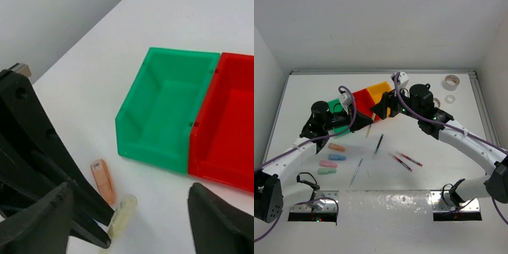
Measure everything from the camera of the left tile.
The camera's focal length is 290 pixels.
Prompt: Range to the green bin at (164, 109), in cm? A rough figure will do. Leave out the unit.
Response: 51

